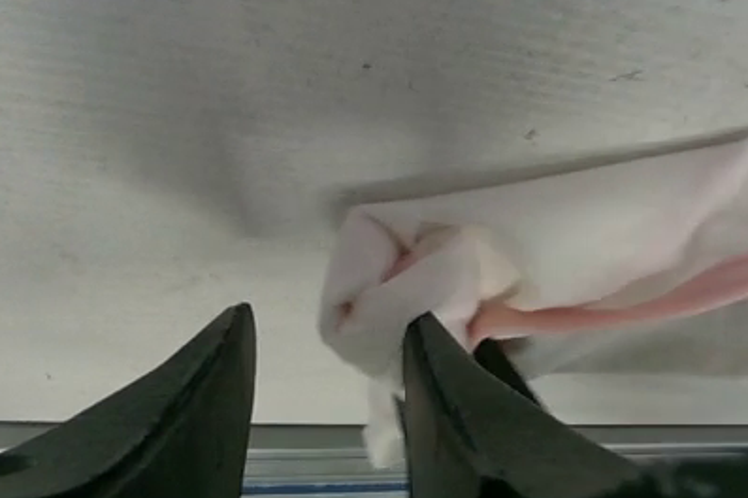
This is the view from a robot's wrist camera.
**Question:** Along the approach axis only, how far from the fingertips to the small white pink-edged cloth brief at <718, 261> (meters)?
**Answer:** 0.021 meters forward.

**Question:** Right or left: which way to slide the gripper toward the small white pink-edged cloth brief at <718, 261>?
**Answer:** Should be right.

